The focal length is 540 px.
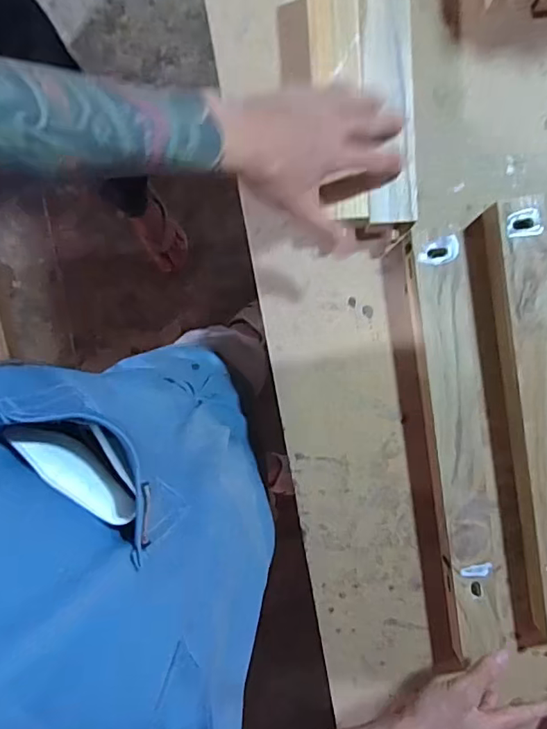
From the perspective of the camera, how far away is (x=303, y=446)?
0.568 meters

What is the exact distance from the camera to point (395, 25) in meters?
0.509

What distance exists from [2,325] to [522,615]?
1224mm

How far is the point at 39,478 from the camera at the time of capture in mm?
231

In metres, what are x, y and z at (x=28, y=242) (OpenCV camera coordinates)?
(-0.587, -0.283, 1.424)

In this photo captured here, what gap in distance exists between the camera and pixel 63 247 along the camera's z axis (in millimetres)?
1415

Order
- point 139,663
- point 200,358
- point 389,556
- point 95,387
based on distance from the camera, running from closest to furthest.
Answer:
point 139,663
point 95,387
point 389,556
point 200,358

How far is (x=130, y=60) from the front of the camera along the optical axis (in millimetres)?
1391

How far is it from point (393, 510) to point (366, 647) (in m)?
0.162

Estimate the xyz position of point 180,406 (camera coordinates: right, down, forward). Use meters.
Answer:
(-0.083, 0.042, 0.503)

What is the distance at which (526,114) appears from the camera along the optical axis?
1.807 feet

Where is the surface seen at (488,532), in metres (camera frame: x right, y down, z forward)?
(0.221, 0.174, 0.516)

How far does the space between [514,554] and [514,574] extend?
0.082 feet

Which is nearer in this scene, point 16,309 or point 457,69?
point 457,69

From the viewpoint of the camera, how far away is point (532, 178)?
0.551 metres

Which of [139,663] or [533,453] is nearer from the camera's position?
[139,663]

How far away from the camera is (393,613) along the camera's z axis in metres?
0.564

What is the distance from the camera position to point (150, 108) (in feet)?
1.239

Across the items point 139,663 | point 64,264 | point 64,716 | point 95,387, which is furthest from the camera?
point 64,264

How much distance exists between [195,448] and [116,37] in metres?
1.275

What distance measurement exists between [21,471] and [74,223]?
1.287 m

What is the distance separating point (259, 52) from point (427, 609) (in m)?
0.603

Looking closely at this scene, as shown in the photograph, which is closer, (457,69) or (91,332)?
(457,69)
